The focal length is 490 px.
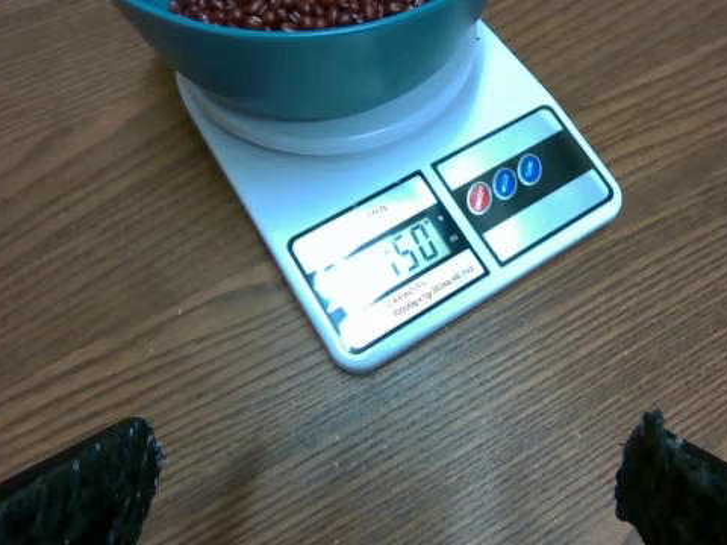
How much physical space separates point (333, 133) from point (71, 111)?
0.492ft

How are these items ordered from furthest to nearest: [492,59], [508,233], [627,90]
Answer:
[627,90], [492,59], [508,233]

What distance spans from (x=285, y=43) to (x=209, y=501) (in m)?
0.17

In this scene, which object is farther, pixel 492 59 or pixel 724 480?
pixel 492 59

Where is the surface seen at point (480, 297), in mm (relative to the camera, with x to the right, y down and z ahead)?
(49, 10, 203)

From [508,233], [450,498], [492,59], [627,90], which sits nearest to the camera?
[450,498]

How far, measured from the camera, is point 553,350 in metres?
0.21

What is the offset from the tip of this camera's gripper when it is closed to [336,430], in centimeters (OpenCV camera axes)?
(-1.6, 3.0, 10.4)

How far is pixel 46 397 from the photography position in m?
0.21

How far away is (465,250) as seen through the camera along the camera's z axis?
0.21m

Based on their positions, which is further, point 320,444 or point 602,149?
point 602,149

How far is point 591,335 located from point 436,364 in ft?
0.23

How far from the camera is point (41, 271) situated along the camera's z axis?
0.754 feet

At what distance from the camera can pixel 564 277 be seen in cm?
21.9

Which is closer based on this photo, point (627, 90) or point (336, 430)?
point (336, 430)

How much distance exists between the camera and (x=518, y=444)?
0.637 feet

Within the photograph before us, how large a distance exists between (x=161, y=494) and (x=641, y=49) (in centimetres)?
32.7

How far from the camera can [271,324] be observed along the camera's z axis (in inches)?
8.53

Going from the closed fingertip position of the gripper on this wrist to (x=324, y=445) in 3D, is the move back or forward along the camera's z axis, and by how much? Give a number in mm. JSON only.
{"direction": "forward", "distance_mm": 102}

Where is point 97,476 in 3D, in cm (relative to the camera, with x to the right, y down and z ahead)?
(-4.1, 3.2, 8.0)

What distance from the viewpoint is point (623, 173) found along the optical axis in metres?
0.24

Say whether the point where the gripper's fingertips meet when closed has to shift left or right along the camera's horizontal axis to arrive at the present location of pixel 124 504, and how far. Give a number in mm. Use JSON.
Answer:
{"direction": "left", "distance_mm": 47}

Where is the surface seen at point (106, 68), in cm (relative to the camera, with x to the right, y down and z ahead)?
(-13.7, -10.9, 27.3)

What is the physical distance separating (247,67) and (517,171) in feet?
0.41

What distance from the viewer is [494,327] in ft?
0.70

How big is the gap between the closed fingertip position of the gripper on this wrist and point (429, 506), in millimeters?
110

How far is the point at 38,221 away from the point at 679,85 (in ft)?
1.10
